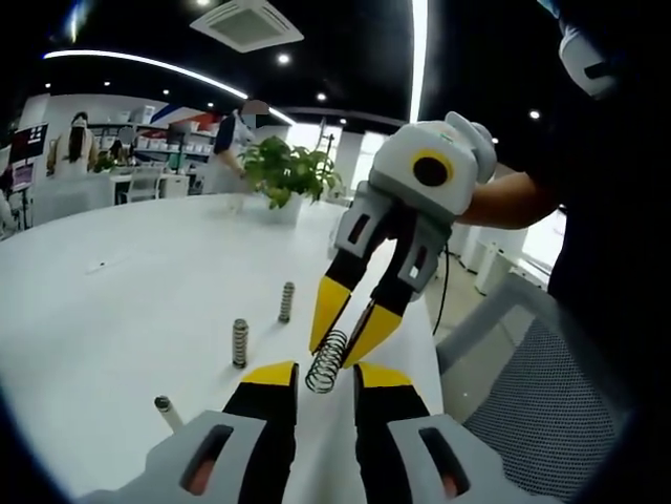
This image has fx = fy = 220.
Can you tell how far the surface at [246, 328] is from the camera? ~18.3 centimeters.
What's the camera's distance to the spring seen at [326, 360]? ~12.2 centimeters.
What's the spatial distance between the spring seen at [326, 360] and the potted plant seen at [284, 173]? ~74.1 centimeters.
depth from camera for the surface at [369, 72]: ~264.3 centimeters.
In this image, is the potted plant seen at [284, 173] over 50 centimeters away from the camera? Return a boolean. True
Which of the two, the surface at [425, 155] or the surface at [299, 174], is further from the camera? The surface at [299, 174].
